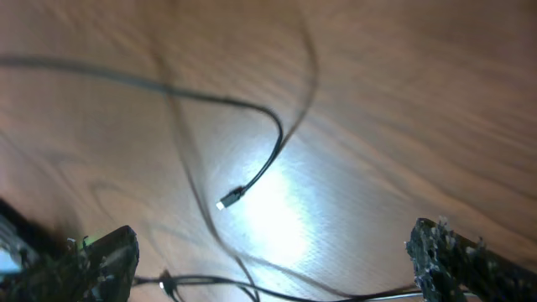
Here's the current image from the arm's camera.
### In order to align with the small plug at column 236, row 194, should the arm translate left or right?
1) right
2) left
2

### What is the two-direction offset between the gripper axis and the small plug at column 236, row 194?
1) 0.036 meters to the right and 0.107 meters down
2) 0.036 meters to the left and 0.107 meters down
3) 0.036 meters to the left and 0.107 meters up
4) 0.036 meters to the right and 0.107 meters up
2

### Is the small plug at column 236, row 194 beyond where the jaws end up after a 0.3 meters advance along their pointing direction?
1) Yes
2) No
2

